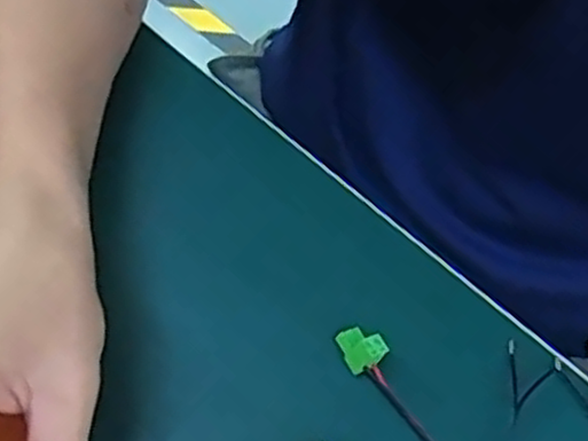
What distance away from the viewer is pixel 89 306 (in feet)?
0.946

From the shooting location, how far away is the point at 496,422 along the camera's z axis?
32.7 cm

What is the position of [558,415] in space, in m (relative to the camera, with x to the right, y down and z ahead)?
(0.109, 0.080, 0.329)

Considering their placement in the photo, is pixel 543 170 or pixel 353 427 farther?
pixel 543 170

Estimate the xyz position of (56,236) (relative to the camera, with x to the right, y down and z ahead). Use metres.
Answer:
(-0.088, 0.006, 0.290)

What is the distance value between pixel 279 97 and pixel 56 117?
22.9 cm

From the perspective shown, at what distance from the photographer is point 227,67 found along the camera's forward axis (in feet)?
1.832

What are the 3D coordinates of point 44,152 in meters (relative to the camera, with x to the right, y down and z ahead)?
(-0.098, -0.026, 0.307)

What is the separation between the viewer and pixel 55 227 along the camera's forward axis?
292mm

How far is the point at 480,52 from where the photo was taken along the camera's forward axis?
0.324 metres

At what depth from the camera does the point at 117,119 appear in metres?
0.368

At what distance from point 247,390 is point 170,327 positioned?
0.042 meters

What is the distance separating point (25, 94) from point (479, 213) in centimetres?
22.6

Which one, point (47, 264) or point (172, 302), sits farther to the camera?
point (172, 302)

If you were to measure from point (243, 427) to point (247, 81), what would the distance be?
291 millimetres

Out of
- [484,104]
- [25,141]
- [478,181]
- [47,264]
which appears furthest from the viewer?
[478,181]

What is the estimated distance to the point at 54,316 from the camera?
0.274 meters

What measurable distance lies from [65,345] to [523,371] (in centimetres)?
18.9

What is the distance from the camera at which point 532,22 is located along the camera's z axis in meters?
0.290

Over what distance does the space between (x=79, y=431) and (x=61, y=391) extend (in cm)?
1.5

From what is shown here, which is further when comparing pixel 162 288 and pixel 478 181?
pixel 478 181

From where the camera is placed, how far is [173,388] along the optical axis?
1.082ft

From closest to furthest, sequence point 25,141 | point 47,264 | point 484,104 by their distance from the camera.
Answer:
point 47,264, point 25,141, point 484,104
